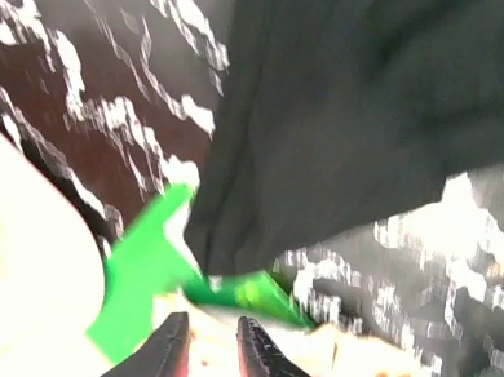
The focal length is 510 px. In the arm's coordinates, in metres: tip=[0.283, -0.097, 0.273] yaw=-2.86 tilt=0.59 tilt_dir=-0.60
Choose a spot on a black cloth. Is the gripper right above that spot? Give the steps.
Black cloth: pixel (399, 66)
Spot straight below the gripper: (357, 149)
Error right in the image ≈ 0.021 m
Error up in the image ≈ 0.059 m
Image right, in the arm's axes = (cos(yaw), sin(yaw)) = (cos(-2.86), sin(-2.86)) = (-0.961, -0.278)
Image up, in the arm's axes = (-sin(yaw), cos(yaw)) = (0.278, -0.961)
Move = error right · image right + error up · image up = 0.021 · (-0.961, -0.278) + 0.059 · (0.278, -0.961) = (-0.004, -0.063) m
Goal = tip + move = (0.283, -0.097) + (-0.004, -0.063) = (0.279, -0.160) m
Length of the move = √((-0.004)² + (-0.063)²) = 0.063 m
Lined up (within 0.02 m)? 0.063 ≥ 0.02, so no
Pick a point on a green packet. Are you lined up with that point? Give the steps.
Green packet: pixel (149, 264)
Spot straight below the gripper: (357, 149)
Error right in the image ≈ -0.183 m
Error up in the image ≈ -0.128 m
Image right, in the arm's axes = (cos(yaw), sin(yaw)) = (cos(-2.86), sin(-2.86)) = (-0.961, -0.278)
Image up, in the arm's axes = (-sin(yaw), cos(yaw)) = (0.278, -0.961)
Move = error right · image right + error up · image up = -0.183 · (-0.961, -0.278) + (-0.128) · (0.278, -0.961) = (0.140, 0.174) m
Goal = tip + move = (0.283, -0.097) + (0.140, 0.174) = (0.423, 0.077) m
Length of the move = √(0.140² + 0.174²) = 0.223 m
Lined up (within 0.02 m)? 0.223 ≥ 0.02, so no
